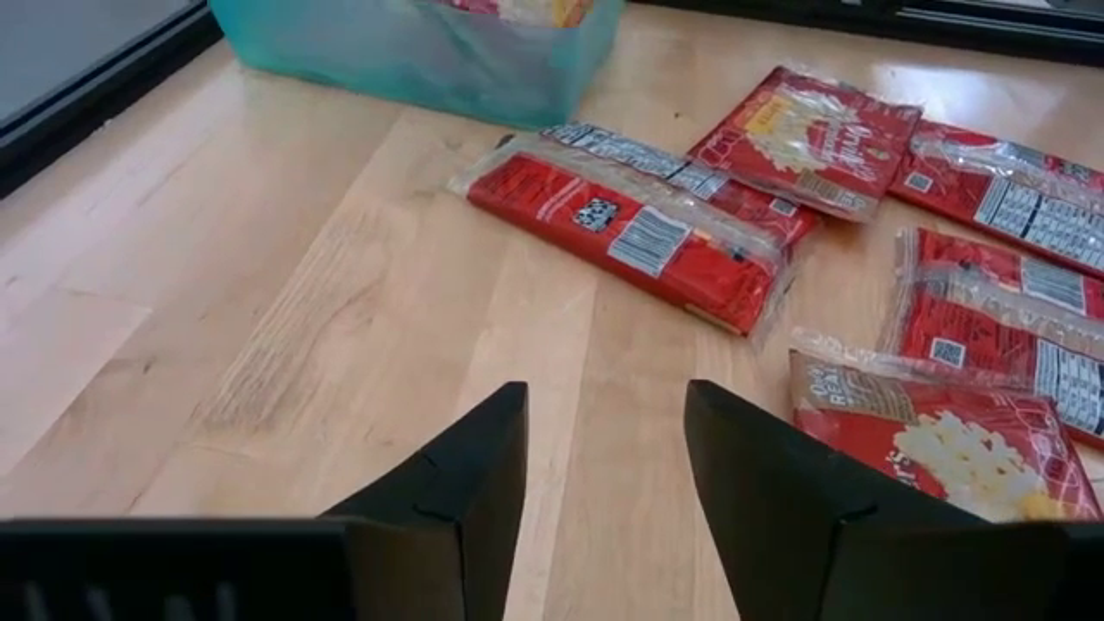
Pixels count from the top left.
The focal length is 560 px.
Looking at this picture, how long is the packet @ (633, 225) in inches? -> Tip to tip, the packet @ (633, 225) measures about 6.9 inches.
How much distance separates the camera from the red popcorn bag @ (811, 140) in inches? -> The red popcorn bag @ (811, 140) sits 13.5 inches from the camera.
